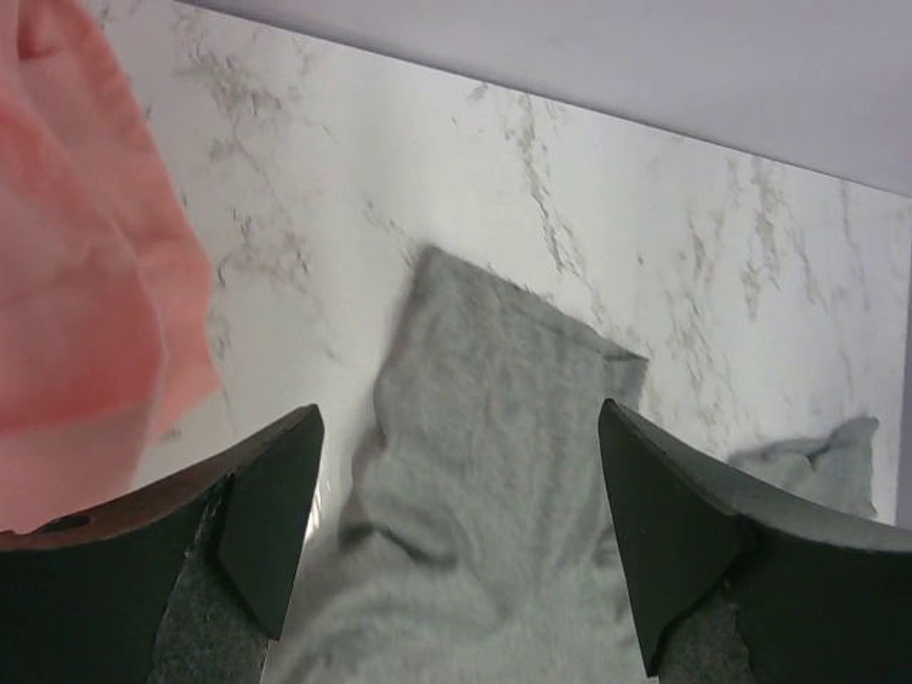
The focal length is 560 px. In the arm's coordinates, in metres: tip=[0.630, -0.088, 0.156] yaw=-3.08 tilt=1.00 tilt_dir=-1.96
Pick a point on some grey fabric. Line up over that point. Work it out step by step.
Grey fabric: pixel (473, 570)
Where the gripper would land: (304, 381)
Gap right in the picture ~ 0.097 m
Gap up in the picture ~ -0.111 m
Picture right, in the arm's axes = (cos(yaw), sin(yaw)) = (cos(-3.08), sin(-3.08)) = (-0.998, -0.062)
Picture up, in the arm's axes = (-sin(yaw), cos(yaw)) = (0.062, -0.998)
Move = gap right * picture right + gap up * picture up = 0.097 * (-0.998, -0.062) + (-0.111) * (0.062, -0.998) = (-0.104, 0.105) m
Target = tip + move = (0.630, -0.088) + (-0.104, 0.105) = (0.526, 0.017) m
Length of the move = sqrt((-0.104)**2 + 0.105**2) = 0.148 m
Lined up before the move (within 0.02 m)? 0.148 >= 0.02, so no
